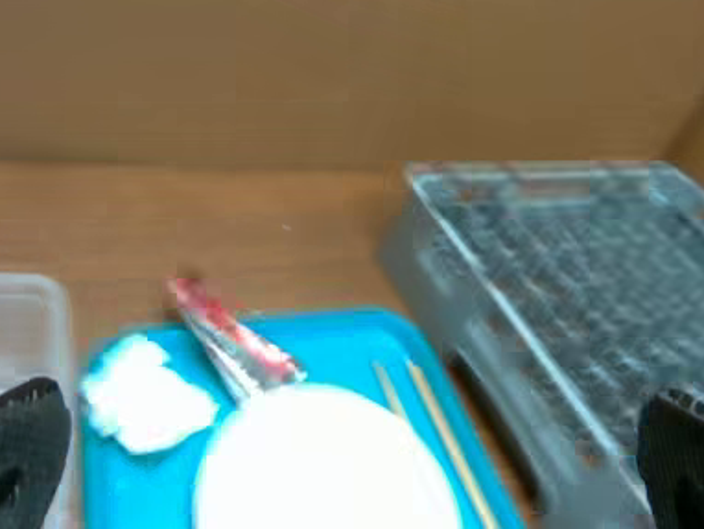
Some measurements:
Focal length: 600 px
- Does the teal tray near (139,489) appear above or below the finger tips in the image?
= below
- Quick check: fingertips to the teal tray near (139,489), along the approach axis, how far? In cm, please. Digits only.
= 20.5
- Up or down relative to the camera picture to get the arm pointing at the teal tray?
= down
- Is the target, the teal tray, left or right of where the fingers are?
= left
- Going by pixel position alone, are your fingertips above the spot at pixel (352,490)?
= yes
